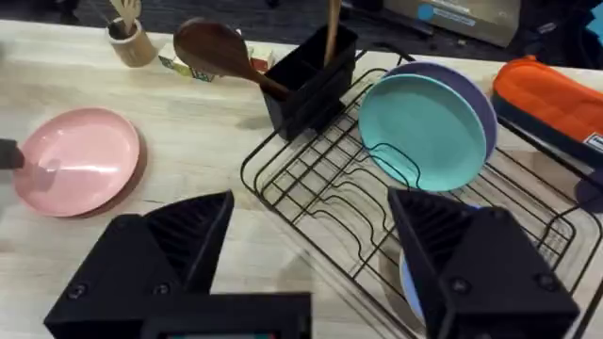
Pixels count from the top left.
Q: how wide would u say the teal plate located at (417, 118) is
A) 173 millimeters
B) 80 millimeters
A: A
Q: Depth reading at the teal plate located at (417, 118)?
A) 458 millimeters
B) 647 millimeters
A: A
